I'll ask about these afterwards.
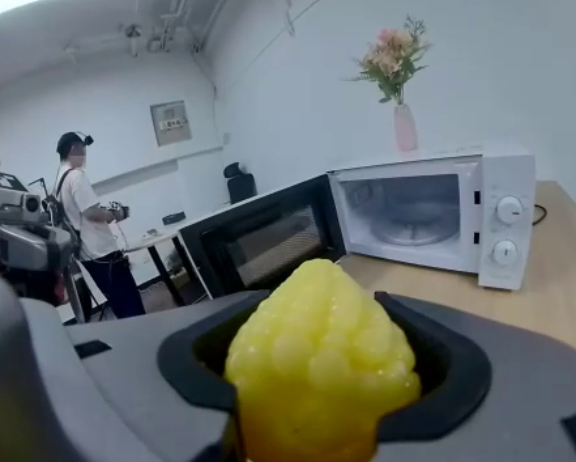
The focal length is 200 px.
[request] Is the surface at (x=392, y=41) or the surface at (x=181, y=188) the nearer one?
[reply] The surface at (x=392, y=41)
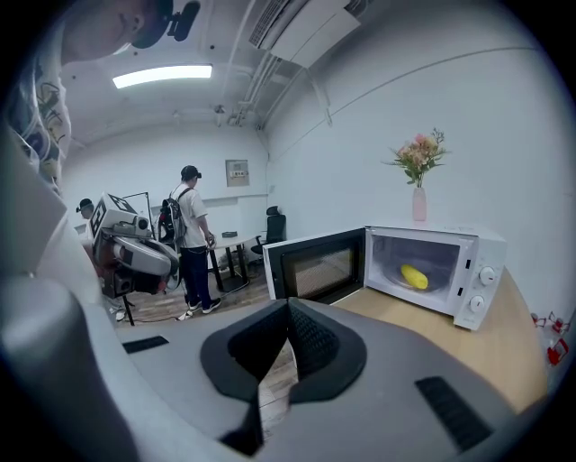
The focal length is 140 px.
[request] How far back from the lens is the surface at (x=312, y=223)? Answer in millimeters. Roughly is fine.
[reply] 1861 mm
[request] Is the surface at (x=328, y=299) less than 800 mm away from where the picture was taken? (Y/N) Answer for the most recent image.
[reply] Y
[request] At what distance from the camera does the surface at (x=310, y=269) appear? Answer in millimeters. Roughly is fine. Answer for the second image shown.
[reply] 381 mm
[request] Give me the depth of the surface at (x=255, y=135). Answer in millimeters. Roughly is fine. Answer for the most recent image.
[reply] 2619 mm
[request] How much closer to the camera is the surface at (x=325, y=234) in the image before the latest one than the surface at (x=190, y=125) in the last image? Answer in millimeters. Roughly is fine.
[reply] 1419 mm
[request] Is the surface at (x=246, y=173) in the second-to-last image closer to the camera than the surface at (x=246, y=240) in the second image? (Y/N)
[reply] N
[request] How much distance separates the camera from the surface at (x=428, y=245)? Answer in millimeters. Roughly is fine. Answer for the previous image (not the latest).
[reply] 388 mm
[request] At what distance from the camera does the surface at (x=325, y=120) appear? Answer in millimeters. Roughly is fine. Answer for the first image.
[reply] 1242 mm
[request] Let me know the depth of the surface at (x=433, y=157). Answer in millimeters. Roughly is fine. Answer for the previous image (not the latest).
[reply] 269 mm
